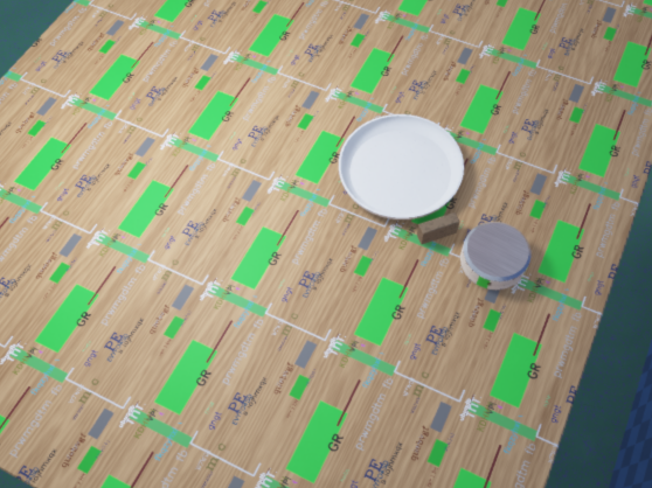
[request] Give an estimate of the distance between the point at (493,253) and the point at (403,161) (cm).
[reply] 19.6 centimetres
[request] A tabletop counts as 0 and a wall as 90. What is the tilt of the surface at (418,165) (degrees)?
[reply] 0°
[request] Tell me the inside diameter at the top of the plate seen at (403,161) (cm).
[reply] 16.7 centimetres
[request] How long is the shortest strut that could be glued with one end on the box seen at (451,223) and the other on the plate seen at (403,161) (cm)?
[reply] 1.5 centimetres
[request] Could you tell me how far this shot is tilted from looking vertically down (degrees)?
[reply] 28°
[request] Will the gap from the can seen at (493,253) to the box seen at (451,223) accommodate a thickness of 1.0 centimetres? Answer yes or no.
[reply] yes
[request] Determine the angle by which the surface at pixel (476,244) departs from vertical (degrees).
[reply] 90°
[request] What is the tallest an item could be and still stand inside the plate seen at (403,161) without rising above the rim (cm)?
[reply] 1.7 centimetres
